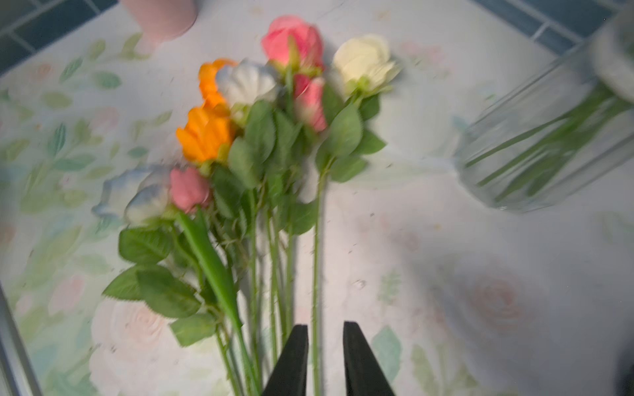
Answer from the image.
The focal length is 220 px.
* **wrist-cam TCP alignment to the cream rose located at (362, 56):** Right by 4.6 centimetres, then up by 11.6 centimetres.
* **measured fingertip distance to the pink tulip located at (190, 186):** 19.9 centimetres.
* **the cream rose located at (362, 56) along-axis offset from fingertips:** 24.1 centimetres.
